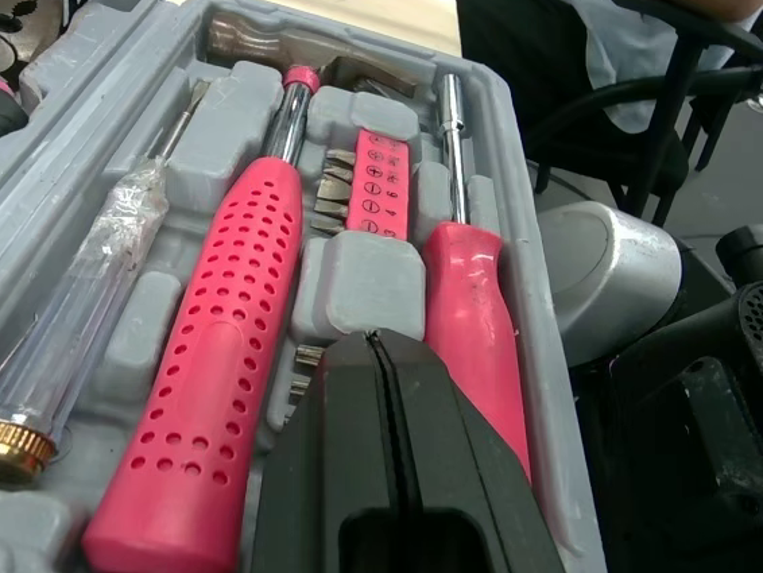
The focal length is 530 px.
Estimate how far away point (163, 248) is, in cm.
11.4
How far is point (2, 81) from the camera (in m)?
0.128
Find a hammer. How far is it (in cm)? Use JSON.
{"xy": [225, 345], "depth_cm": 9.3}
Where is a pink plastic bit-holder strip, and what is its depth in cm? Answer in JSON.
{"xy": [375, 182], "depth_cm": 13.8}
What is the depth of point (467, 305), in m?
0.116
